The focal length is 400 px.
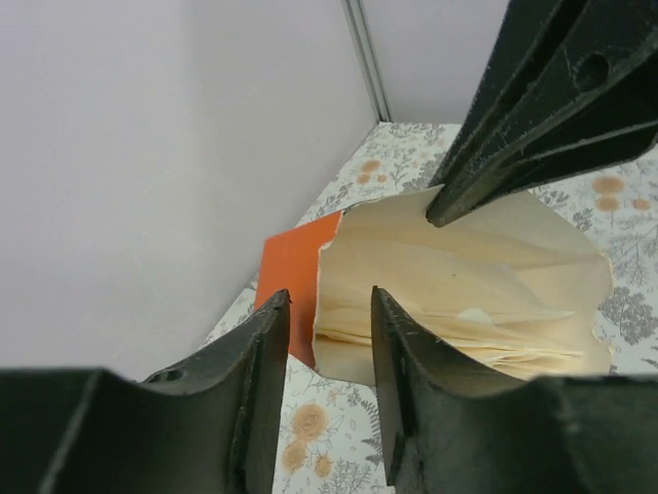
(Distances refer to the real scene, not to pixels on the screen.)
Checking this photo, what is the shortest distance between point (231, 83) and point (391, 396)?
60.6 centimetres

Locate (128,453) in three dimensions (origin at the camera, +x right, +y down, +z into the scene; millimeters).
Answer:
(-21, 21, 41)

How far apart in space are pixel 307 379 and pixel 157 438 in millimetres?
507

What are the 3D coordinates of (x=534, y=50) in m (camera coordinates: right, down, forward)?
(0.055, -0.055, 0.111)

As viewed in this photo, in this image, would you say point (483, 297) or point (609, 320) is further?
point (609, 320)

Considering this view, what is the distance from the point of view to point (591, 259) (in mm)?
173

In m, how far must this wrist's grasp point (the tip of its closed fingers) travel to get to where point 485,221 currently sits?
0.074

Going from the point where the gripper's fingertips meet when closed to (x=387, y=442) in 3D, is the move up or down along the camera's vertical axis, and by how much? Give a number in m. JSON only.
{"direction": "down", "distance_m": 0.034}

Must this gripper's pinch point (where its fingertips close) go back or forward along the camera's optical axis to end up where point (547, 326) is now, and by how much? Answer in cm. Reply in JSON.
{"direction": "forward", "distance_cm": 2.8}

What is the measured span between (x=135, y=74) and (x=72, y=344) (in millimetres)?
340

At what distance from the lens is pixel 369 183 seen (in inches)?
30.45

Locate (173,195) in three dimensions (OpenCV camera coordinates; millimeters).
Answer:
(-227, -74, 562)

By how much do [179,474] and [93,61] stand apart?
0.532m

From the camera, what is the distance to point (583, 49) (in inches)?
3.96

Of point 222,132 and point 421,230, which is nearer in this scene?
point 421,230

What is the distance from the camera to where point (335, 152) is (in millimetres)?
840

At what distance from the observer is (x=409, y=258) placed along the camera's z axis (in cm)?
16.4

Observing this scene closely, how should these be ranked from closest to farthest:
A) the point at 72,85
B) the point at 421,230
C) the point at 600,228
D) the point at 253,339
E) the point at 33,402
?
1. the point at 33,402
2. the point at 253,339
3. the point at 421,230
4. the point at 72,85
5. the point at 600,228

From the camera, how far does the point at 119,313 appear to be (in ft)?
1.739

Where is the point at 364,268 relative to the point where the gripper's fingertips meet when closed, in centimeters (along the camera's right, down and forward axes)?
(1.4, -1.2, 0.9)

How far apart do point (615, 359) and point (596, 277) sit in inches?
12.92

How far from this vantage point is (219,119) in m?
0.601

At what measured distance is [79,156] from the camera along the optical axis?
0.460 meters

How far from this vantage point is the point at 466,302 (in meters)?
0.171

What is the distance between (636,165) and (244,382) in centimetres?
70.9

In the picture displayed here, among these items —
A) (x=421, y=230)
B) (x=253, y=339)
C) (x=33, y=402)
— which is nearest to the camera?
(x=33, y=402)
